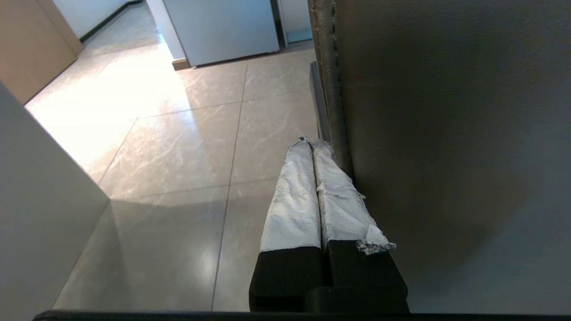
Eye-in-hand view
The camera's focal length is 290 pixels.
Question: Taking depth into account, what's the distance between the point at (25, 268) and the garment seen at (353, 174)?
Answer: not in view

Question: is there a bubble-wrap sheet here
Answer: nope

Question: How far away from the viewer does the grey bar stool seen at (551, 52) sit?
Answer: not in frame

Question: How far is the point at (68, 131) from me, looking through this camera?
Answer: about 172 centimetres

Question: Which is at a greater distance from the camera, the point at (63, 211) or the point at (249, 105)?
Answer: the point at (249, 105)

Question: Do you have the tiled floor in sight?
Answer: yep

